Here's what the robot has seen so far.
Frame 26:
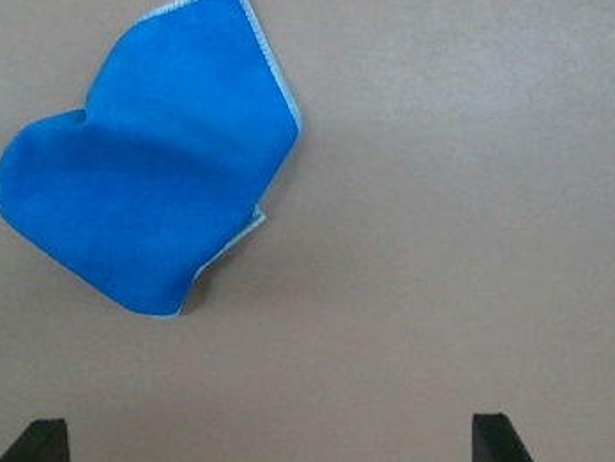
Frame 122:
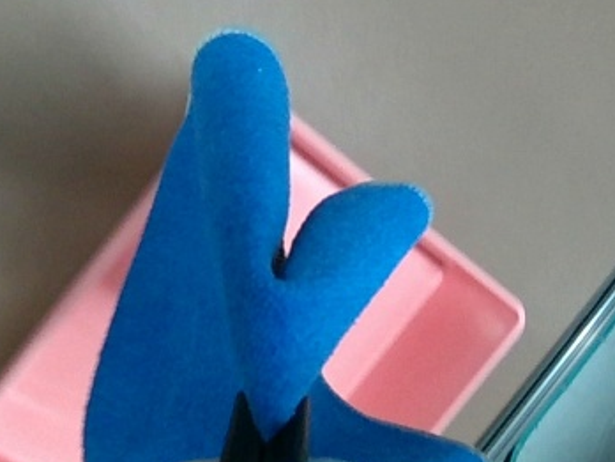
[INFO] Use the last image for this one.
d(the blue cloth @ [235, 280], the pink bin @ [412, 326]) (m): 0.395
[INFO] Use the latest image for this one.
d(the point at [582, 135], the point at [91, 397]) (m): 0.451
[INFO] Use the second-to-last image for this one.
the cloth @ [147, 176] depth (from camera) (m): 0.468
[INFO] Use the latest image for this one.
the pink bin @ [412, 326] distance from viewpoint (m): 0.529
